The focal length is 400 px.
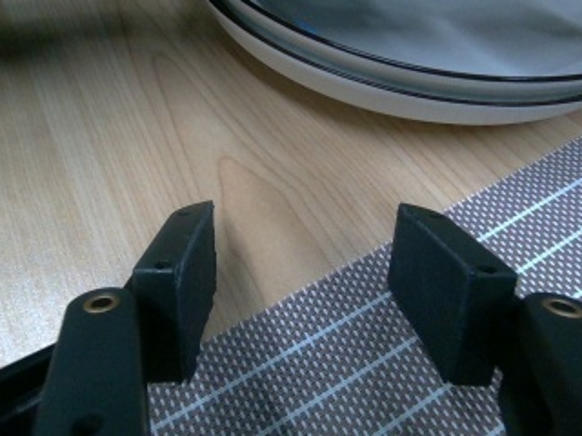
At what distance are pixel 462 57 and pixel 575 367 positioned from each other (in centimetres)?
12.3

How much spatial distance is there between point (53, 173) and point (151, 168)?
0.03 meters

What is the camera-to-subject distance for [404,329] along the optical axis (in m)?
0.10

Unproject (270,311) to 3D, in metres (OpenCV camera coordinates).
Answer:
(-0.006, 0.025, 0.104)

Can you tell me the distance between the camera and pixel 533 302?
67 mm

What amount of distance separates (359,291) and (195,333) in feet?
0.16

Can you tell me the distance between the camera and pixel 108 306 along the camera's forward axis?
6.3 centimetres

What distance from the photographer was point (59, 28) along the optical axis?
0.516 ft

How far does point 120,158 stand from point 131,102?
0.085 feet

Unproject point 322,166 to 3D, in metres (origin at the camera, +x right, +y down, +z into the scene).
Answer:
(0.010, -0.017, 0.130)

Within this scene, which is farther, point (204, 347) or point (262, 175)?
point (262, 175)

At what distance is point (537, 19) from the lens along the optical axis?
157mm

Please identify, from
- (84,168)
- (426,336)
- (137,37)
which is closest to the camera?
(426,336)

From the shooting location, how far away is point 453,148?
0.14 m

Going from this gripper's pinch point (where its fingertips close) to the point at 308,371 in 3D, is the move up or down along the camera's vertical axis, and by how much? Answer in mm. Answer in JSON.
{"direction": "down", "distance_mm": 31}

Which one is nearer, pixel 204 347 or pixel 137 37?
pixel 204 347

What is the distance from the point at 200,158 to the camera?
5.04 inches

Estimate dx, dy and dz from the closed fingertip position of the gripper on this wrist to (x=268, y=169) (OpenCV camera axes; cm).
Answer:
(-0.9, -2.2, 1.5)

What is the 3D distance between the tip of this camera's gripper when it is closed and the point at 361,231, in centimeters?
2.0

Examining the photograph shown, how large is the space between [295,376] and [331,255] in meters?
0.04

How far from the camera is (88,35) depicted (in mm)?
156

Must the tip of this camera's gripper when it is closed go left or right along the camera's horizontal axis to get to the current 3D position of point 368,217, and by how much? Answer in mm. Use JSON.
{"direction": "right", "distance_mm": 22}

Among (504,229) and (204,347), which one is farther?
(504,229)

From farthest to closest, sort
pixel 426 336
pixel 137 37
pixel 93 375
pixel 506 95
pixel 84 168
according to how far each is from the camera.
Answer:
pixel 137 37 > pixel 84 168 > pixel 506 95 > pixel 426 336 > pixel 93 375

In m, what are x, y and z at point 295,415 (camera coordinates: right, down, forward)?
(0.001, 0.046, 0.092)

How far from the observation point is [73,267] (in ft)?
0.35
